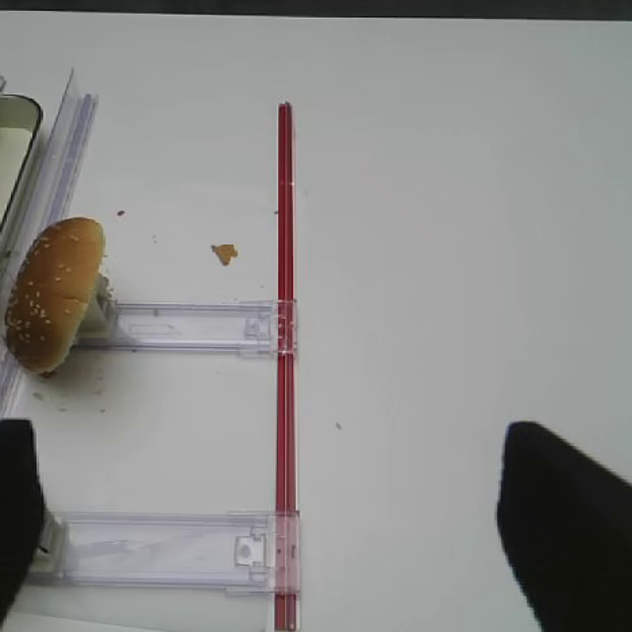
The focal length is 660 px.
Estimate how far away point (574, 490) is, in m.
0.09
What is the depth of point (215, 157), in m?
0.51
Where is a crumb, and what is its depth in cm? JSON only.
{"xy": [223, 253], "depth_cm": 45.0}
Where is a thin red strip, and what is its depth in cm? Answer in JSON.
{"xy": [285, 336], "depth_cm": 40.7}
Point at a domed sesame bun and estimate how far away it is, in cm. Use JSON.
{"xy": [56, 312], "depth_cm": 32.8}
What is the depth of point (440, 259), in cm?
44.8
